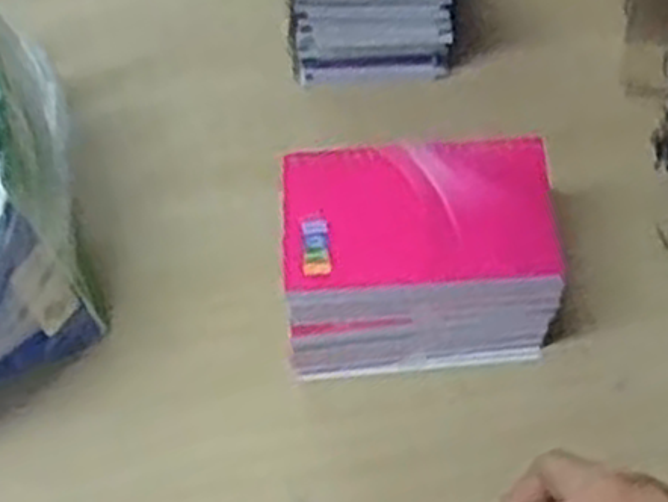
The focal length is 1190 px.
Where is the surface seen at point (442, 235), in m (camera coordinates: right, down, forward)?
(0.052, -0.008, 0.573)

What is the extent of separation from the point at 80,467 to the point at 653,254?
1.054ft

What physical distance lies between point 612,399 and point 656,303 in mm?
56

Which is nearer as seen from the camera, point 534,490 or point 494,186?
point 534,490

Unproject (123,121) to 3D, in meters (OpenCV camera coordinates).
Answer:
(-0.133, -0.082, 0.748)

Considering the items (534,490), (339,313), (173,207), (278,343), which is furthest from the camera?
(173,207)

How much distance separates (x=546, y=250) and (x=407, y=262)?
67 mm

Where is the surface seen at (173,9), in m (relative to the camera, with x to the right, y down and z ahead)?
(-0.107, -0.161, 0.788)

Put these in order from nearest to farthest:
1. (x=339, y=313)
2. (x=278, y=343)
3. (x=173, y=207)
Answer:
1. (x=339, y=313)
2. (x=278, y=343)
3. (x=173, y=207)

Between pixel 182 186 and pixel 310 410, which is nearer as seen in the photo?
pixel 310 410

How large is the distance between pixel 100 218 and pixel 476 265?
24.9 centimetres

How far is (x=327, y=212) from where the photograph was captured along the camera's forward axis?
58.1 cm

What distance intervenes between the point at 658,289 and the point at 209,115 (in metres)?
0.293

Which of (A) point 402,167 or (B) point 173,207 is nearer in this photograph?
(A) point 402,167

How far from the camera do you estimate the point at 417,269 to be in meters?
0.568

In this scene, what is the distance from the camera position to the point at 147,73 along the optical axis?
77.1 centimetres

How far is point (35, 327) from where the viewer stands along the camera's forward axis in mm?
595

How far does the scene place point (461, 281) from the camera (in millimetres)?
565

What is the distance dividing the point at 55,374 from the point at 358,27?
26.0 cm

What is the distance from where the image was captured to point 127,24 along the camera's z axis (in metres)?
0.784

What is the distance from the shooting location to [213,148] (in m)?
0.725

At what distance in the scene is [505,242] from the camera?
22.37 inches

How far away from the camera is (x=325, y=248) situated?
0.575 m
